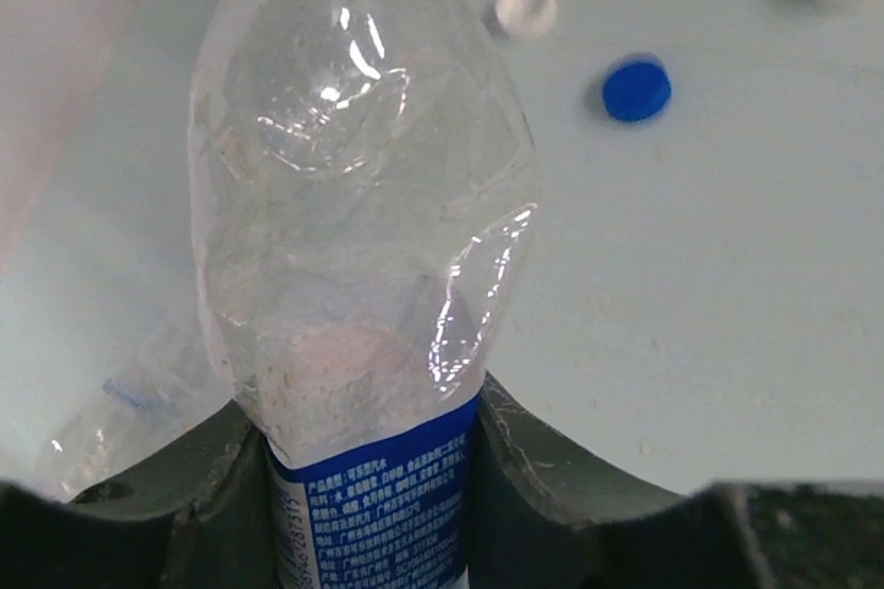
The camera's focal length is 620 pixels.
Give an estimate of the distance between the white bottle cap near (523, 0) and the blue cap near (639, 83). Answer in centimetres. 9.2 cm
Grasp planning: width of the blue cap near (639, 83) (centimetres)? Close to 3.0 cm.
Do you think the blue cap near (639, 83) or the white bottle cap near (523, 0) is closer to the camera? The blue cap is closest.
